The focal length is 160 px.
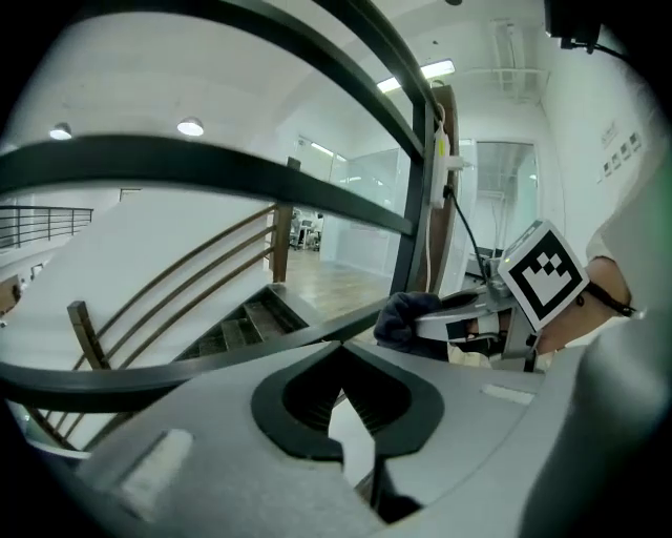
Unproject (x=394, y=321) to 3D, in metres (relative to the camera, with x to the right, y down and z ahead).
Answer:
(0.059, 0.060, 0.158)

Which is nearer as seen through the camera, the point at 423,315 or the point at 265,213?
the point at 423,315

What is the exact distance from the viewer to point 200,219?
1.026 m

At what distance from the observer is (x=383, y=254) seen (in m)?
2.739

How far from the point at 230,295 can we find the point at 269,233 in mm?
702

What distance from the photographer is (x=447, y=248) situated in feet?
1.671

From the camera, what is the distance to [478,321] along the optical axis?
0.114 m

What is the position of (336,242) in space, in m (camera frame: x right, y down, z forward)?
(-0.036, -0.499, 3.503)

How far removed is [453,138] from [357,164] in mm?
3201

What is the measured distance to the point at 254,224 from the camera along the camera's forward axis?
53.07 inches

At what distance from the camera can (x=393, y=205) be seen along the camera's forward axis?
2.573 metres

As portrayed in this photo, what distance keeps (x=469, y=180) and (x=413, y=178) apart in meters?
2.368

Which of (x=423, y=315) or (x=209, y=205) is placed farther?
(x=209, y=205)

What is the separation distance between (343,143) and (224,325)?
381.0 cm

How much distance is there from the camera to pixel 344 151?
3.034 m

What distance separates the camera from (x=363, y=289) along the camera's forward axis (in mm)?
1811

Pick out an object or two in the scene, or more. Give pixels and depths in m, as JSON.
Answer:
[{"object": "cloth", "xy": [403, 318], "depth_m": 0.173}]

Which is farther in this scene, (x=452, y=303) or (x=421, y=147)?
(x=421, y=147)
